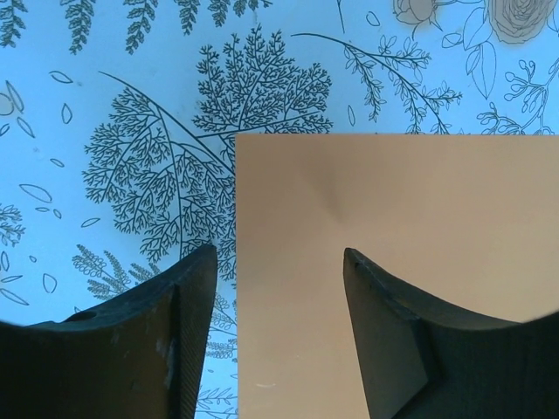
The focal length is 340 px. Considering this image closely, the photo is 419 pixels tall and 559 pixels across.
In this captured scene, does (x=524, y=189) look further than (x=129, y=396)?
Yes

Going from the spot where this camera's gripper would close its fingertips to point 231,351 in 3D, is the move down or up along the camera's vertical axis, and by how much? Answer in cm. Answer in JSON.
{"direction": "down", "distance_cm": 5.4}

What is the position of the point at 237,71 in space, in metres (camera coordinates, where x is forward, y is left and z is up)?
(0.133, 0.015, 0.054)

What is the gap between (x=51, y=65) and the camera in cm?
11.6

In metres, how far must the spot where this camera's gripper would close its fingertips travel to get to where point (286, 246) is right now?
0.015

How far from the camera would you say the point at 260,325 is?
17.5 centimetres

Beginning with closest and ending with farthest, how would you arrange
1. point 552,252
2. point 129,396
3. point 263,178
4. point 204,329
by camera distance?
point 129,396, point 204,329, point 263,178, point 552,252

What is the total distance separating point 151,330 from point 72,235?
0.270 ft

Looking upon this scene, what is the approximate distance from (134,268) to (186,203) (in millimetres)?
37

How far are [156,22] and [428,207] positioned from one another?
5.91 inches

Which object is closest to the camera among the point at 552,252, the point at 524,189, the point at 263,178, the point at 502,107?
the point at 263,178

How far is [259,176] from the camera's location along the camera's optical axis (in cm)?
14.9

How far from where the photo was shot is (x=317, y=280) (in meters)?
0.175

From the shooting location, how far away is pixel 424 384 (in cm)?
6.4

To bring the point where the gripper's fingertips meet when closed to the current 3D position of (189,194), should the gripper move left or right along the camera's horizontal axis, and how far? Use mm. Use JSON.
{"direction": "left", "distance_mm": 37}

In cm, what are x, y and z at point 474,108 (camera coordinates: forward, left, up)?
(16.7, -9.8, 5.0)

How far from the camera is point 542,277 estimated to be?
0.222 meters

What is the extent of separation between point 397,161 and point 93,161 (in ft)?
0.436

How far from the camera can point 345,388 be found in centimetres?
20.7

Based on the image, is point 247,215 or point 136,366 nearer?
point 136,366

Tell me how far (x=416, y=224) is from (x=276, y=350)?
0.100 metres

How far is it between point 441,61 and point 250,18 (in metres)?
0.089

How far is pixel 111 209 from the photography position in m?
0.137

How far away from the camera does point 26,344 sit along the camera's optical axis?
0.143 ft

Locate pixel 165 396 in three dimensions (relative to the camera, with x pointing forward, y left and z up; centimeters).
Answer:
(8.5, 2.8, -4.7)

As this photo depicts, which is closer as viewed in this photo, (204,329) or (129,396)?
(129,396)

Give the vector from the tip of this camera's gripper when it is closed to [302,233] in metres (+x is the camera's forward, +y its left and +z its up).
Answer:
(0.014, -0.011, 0.008)
